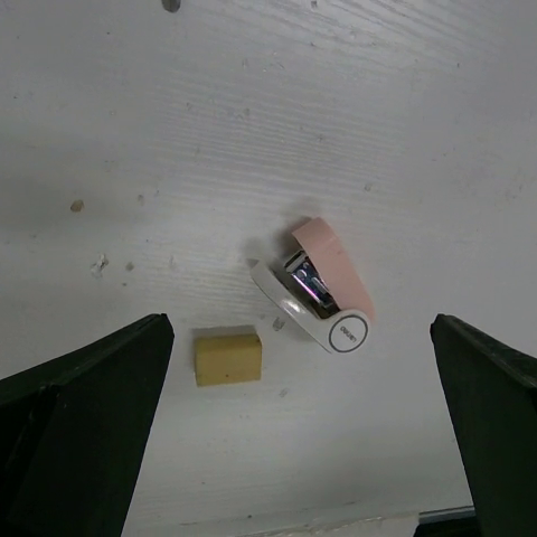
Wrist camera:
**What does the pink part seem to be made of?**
It seems to be made of plastic.

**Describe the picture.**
A small pink and white stapler and a yellowish-tan block lie on a scuffed white surface, with two dark gripper fingers at the sides.

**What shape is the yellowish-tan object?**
A rectangular block

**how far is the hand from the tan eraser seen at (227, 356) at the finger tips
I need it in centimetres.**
The tan eraser seen at (227, 356) lies roughly 7.8 centimetres from the fingertips.

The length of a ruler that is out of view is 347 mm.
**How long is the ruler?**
The ruler is 347 mm long.

